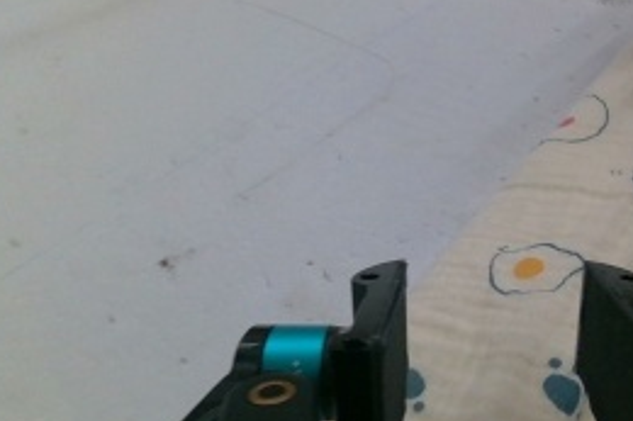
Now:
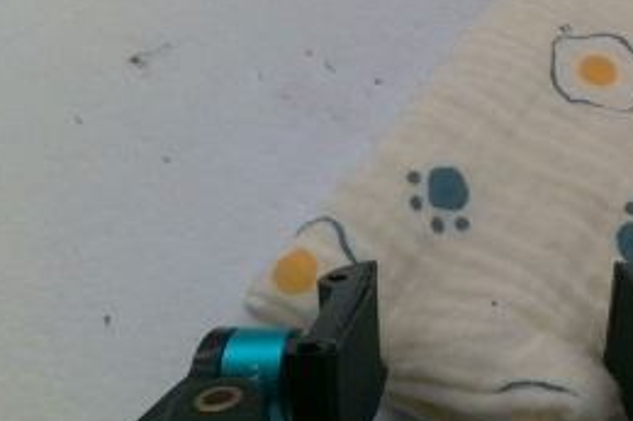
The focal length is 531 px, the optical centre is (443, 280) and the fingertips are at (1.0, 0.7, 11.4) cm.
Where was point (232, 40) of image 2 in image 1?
[248, 247]
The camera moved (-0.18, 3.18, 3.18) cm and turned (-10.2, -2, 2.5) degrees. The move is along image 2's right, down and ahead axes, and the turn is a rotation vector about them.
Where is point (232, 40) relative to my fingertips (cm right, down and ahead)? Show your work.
Same point in image 1: (248, 247)
Lens distortion: small
With the camera's turn undone = (248, 247) rotated by (10.2, 2, -2.5) degrees = (261, 159)
Shift in y = 159 - 40 = 119 px
Pixels from centre = 159 - 280 = -121 px
Depth = (focal length * move down - pixels from centre * move ahead) / shift = (531 * 3.18 - (-121) * 3.18) / 119 = (1688.58 - (-384.78)) / 119 = 2073.36 / 119 = 17.4 cm
Right of the camera = (x - centre x) * depth / focal length = (232 - 443) * 17.4 / 531 = -6.9 cm
Down from the camera = (y - centre y) * depth / focal length = (40 - 280) * 17.4 / 531 = -7.9 cm
From the fingertips = (right, down, depth) - fingertips = (-6.9, -7.9, 17.4) - (1.0, 0.7, 11.4) = (-7.9, -8.6, 6.0) cm
Would closing now pinch that exact spot? no
